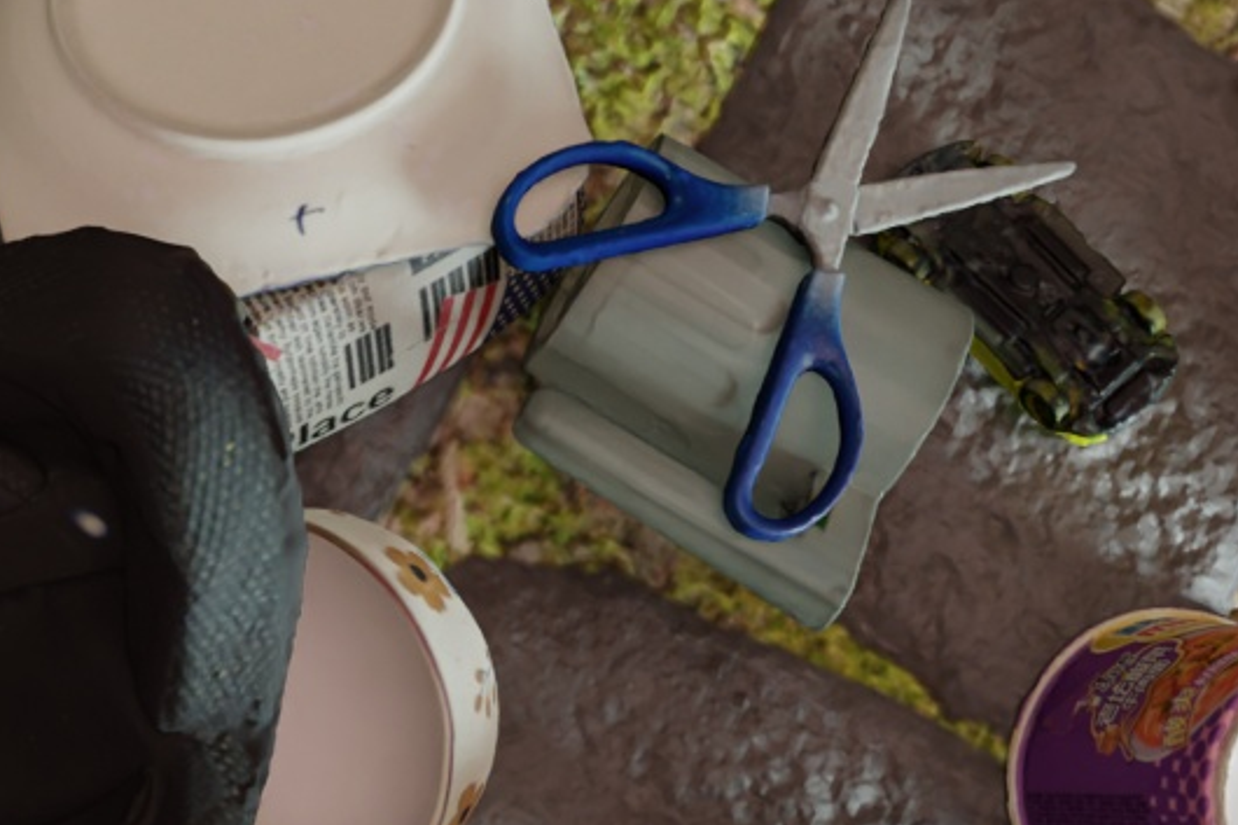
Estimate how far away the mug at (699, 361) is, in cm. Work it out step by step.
Endpoints: (570, 276), (908, 467)
True size: about 11.0 cm
Size in the image = sqrt((908 - 570)^2 + (467 - 276)^2) = 388 px
Focal length: about 2140 px
Distance from the camera = focal length * true size / size in the image = 2140 * 11.0 / 388 = 60.7 cm
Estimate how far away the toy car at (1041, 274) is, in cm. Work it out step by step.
Endpoints: (902, 168), (1145, 410)
True size: about 10.6 cm
Size in the image = sqrt((1145 - 902)^2 + (410 - 168)^2) = 343 px
Distance from the camera = focal length * true size / size in the image = 2140 * 10.6 / 343 = 66.1 cm
